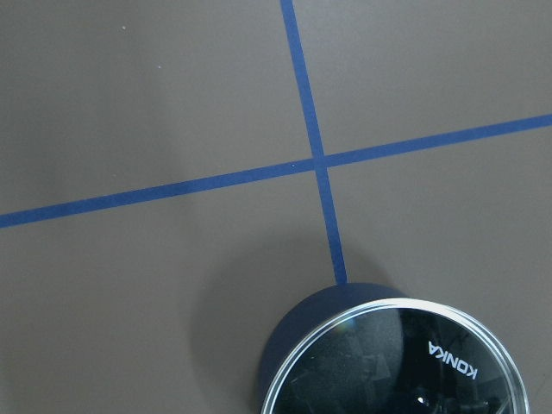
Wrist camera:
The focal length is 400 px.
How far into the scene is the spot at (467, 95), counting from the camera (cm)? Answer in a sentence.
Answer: The camera depth at the spot at (467, 95) is 34.3 cm.
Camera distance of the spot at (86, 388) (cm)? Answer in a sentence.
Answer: The range from the camera to the spot at (86, 388) is 31.5 cm.
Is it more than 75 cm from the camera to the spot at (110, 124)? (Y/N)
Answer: N.
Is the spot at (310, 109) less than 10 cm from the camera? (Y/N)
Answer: N.
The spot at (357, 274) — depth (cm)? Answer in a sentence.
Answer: The estimated depth of the spot at (357, 274) from the camera is 33.6 cm.
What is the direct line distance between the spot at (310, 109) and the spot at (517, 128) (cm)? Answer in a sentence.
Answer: The distance of the spot at (310, 109) from the spot at (517, 128) is about 18.4 cm.
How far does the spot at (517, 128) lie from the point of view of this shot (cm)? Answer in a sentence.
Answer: The range from the camera to the spot at (517, 128) is 34.8 cm.
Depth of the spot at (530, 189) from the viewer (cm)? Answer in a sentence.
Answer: In camera coordinates, the spot at (530, 189) has a depth of 35.0 cm.
